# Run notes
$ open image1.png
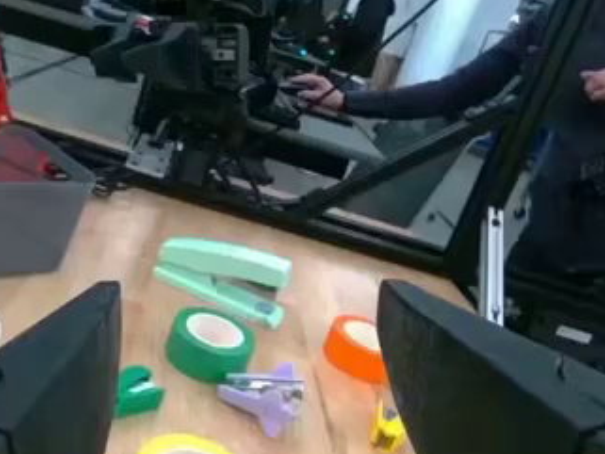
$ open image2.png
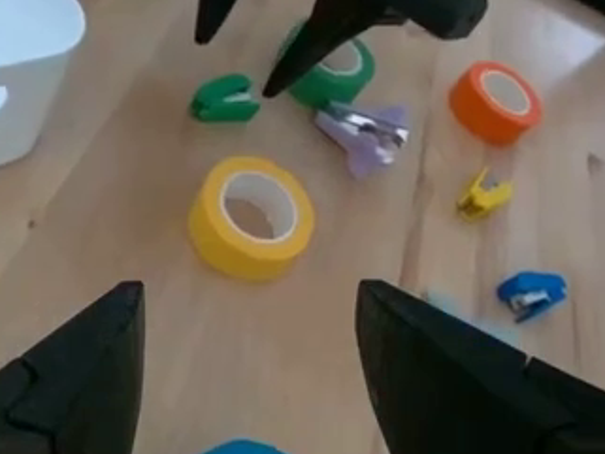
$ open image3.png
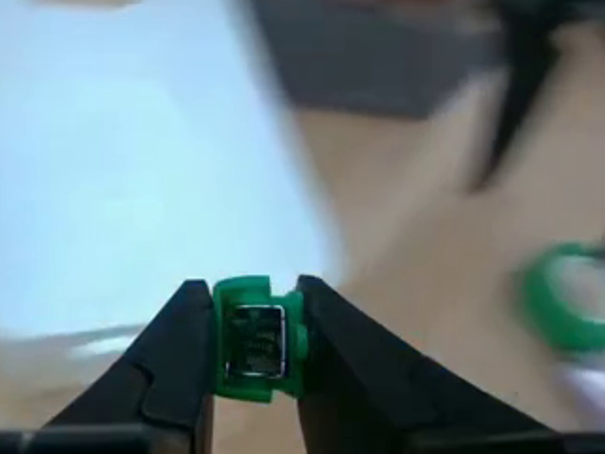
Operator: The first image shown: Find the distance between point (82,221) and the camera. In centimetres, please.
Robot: 58.2
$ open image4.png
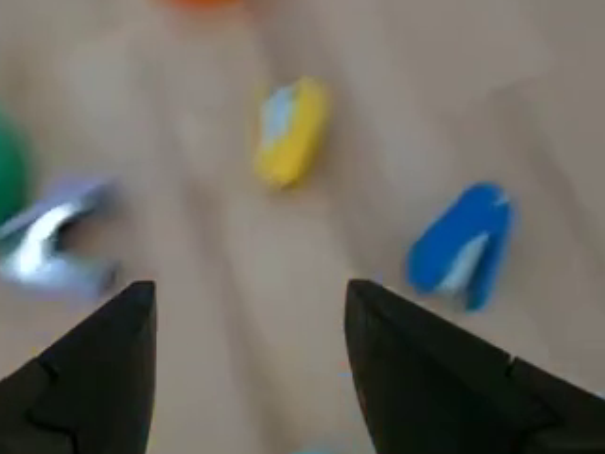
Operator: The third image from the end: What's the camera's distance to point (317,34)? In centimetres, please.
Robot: 30.4
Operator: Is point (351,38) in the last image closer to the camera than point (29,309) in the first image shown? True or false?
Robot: true
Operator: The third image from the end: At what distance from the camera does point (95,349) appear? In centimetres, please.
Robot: 7.4
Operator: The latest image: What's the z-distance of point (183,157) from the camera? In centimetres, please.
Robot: 22.9
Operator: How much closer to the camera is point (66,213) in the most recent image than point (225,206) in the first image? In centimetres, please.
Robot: 55.4
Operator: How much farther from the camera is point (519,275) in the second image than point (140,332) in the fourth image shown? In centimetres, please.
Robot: 30.6
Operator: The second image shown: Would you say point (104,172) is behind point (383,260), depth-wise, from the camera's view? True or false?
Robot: false
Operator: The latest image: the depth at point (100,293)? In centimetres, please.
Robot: 20.9
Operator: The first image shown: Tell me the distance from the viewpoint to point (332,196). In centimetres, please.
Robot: 79.2
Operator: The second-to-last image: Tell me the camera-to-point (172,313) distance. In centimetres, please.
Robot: 8.8
